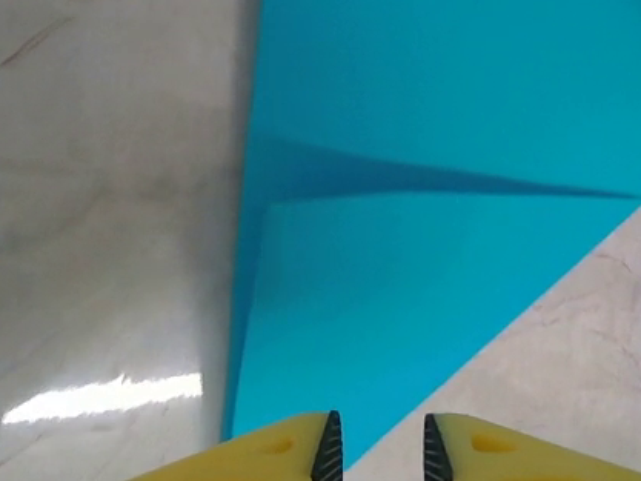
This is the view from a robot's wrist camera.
Query: What depth does the camera see the point at (381,461) at, in millimetres? Number only.
Result: 160
Query: Can the camera see the paper right now? Reply YES or NO.
Result: YES
Query: Find the distance between the point at (363,89) and the point at (414,191). I need it in millimetres. Number only.
Result: 28
